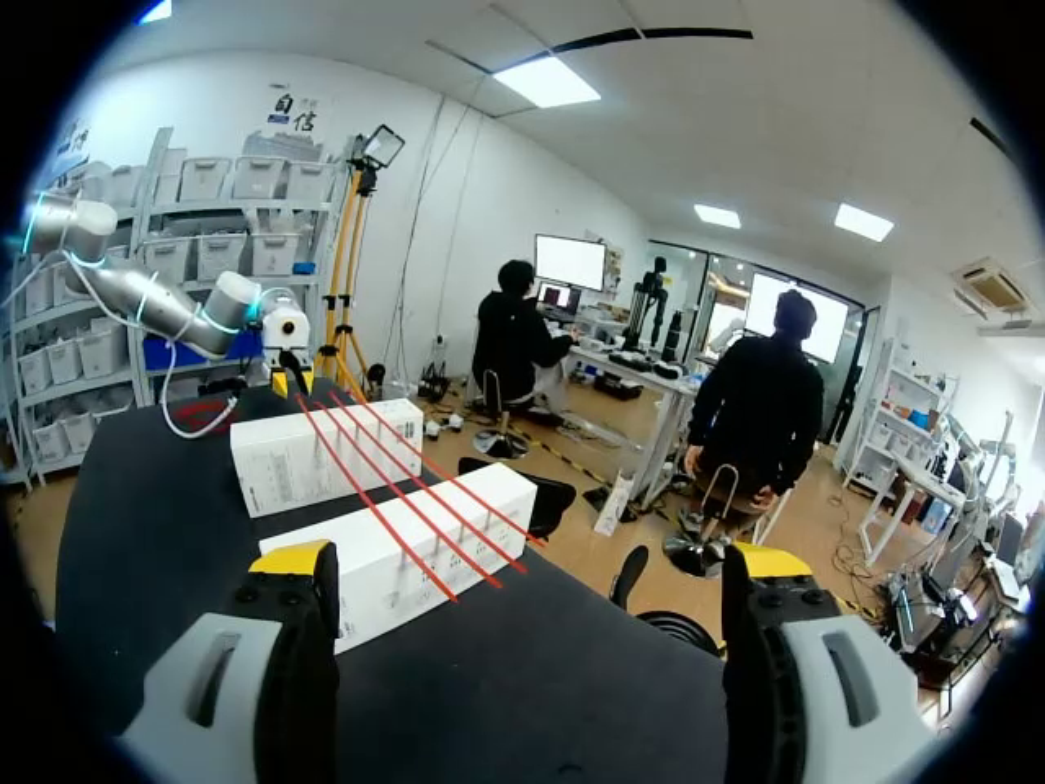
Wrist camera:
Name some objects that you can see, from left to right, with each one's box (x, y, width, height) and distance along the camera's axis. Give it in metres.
- white cardboard box: [230, 399, 193, 119]; 0.337 m
- white storage bin: [251, 234, 49, 42]; 1.282 m
- white cardboard box: [260, 464, 276, 189]; 0.234 m
- white storage bin: [286, 162, 50, 41]; 1.291 m
- computer monitor: [534, 235, 73, 56]; 2.356 m
- computer monitor: [537, 283, 44, 32]; 2.555 m

